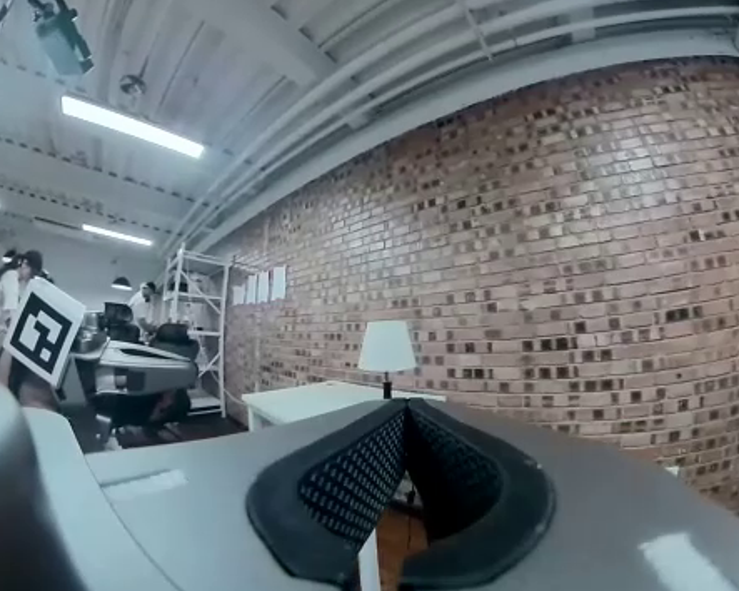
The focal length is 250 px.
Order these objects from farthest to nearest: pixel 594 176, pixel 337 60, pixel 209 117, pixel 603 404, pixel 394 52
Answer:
pixel 209 117, pixel 337 60, pixel 394 52, pixel 594 176, pixel 603 404

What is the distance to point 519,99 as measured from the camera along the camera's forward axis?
100.6 cm

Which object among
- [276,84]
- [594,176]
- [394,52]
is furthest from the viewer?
[276,84]

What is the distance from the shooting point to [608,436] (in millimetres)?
671

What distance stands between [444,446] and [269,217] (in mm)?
2804

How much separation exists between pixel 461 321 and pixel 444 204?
630mm

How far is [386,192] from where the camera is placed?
5.036 feet

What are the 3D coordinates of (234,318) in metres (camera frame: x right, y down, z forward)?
(-1.542, 0.268, 2.768)

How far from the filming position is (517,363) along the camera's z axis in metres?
0.954

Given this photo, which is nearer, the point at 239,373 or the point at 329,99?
the point at 329,99

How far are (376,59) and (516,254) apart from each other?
1.358 metres

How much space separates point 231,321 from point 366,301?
81.94 inches

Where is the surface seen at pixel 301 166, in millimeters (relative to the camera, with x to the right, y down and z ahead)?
(-698, -1251, 2284)

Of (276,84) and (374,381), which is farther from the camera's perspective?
(276,84)

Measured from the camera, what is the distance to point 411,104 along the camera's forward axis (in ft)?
4.893

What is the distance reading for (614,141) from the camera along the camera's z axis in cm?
70.1

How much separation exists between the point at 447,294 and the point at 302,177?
1.797 meters

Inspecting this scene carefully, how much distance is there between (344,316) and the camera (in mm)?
1635

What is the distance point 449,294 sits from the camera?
46.99 inches

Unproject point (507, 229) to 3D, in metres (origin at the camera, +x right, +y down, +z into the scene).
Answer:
(0.638, -0.303, 1.031)

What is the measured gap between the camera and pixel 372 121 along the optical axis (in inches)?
67.77

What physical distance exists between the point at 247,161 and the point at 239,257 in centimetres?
112.6
